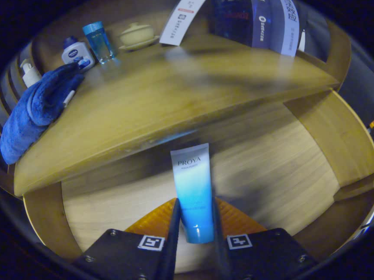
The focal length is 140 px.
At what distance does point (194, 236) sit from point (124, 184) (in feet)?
0.436

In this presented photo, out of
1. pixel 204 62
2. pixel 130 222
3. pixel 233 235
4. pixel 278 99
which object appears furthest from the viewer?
pixel 130 222

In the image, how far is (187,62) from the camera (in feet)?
0.439

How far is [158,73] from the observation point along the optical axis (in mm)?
125

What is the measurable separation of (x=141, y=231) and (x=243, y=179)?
142mm

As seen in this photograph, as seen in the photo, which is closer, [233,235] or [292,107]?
[233,235]

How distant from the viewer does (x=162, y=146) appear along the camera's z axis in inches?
8.51

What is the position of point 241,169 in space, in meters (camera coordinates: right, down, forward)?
(0.072, 0.044, 0.177)

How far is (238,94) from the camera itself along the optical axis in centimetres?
9.1

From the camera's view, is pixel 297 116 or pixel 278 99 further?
pixel 297 116

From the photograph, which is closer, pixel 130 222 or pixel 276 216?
pixel 276 216

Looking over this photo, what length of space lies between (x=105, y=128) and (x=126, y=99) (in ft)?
0.114

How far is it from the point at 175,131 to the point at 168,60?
0.122 meters

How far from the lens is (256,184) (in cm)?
16.1

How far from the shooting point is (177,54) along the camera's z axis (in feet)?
0.513

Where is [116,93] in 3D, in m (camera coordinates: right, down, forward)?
(-0.067, -0.051, 0.116)

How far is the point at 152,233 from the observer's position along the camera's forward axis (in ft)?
0.247

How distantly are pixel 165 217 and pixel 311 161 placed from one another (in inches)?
8.78

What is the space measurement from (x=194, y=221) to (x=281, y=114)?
0.789ft

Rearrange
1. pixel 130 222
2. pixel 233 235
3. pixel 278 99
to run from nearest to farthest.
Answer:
pixel 233 235
pixel 278 99
pixel 130 222

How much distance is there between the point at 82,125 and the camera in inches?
3.91

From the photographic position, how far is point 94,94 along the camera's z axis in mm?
129

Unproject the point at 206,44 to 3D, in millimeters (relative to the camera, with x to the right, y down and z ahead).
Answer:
(27, -182, 179)
